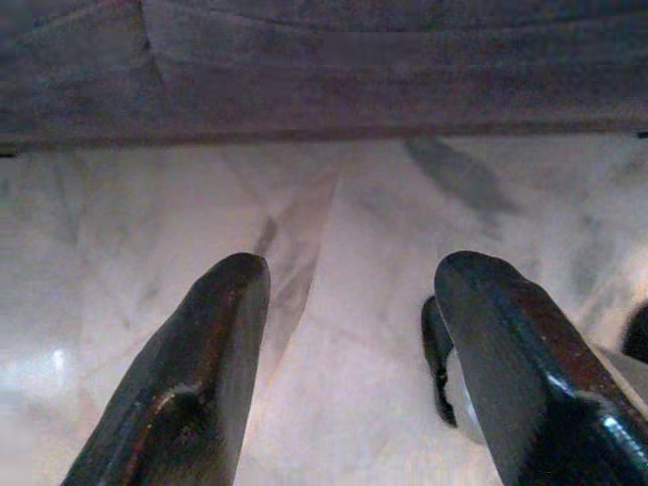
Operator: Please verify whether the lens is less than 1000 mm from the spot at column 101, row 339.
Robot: Yes.
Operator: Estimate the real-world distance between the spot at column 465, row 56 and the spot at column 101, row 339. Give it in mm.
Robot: ~716 mm.
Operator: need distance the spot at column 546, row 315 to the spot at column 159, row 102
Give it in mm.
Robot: ~379 mm.
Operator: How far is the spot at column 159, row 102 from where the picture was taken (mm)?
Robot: ~368 mm.
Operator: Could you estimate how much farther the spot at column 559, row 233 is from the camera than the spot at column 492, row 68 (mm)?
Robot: ~328 mm.
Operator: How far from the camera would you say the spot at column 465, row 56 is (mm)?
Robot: ~290 mm.
